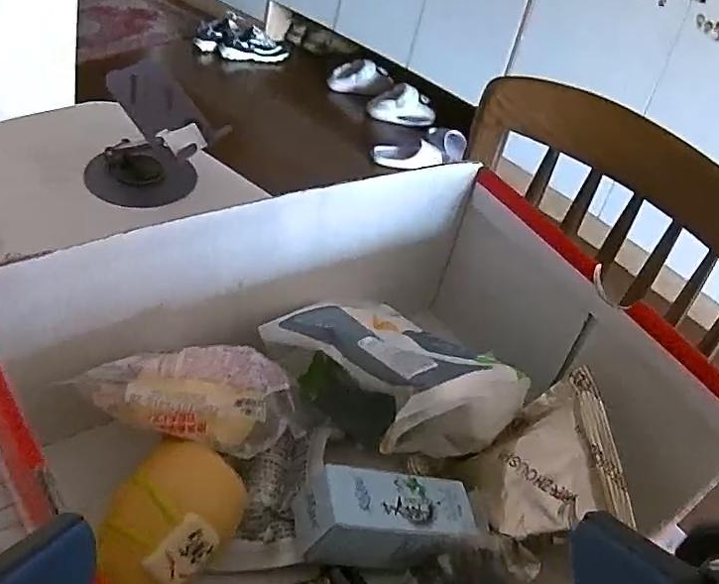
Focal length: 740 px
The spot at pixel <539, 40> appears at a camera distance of 193 cm.
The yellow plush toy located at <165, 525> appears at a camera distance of 26 cm.
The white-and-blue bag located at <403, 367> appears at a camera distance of 31 cm.
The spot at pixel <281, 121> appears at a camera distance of 226 cm.
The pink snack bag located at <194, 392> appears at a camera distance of 29 cm.
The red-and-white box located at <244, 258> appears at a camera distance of 34 cm.
